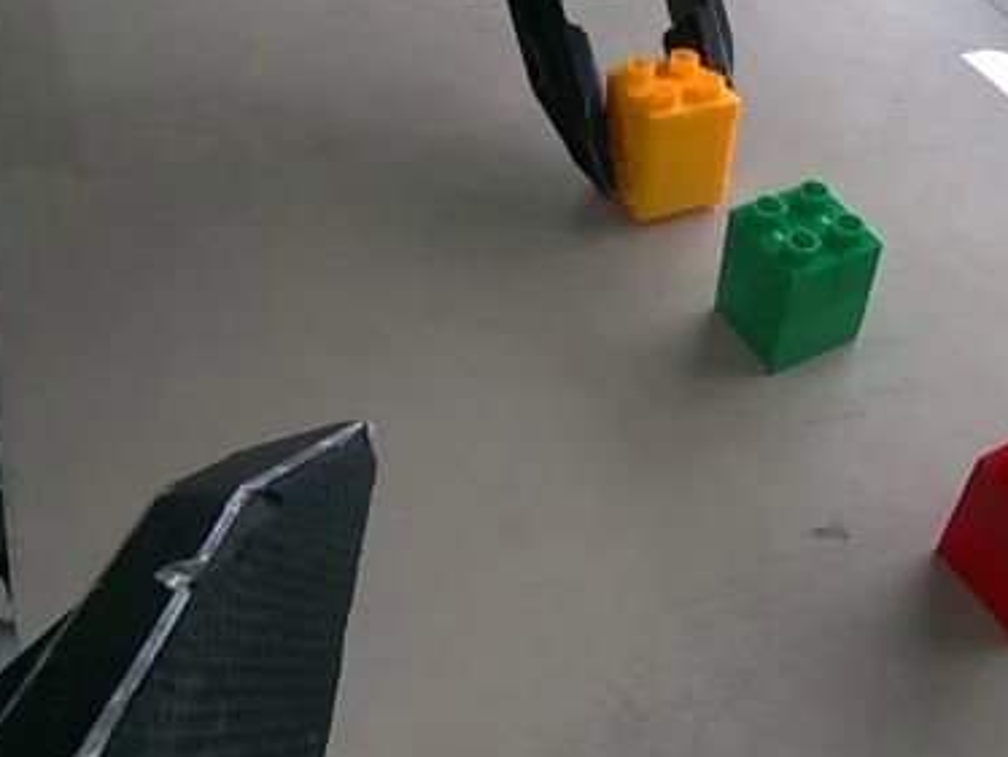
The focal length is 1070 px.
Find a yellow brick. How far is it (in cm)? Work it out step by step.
Location: (675, 111)
Endpoints: (667, 59), (687, 209)
Size in pixels = sqrt((687 - 667)**2 + (209 - 59)**2) = 151 px
True size ~ 4.4 cm
Distance = focal length * true size / size in pixels = 1070 * 4.4 / 151 = 31.2 cm
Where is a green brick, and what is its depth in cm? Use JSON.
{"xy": [799, 259], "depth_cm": 26.4}
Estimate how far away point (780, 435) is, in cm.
27.0
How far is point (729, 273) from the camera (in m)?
0.29
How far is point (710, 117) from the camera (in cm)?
30.3
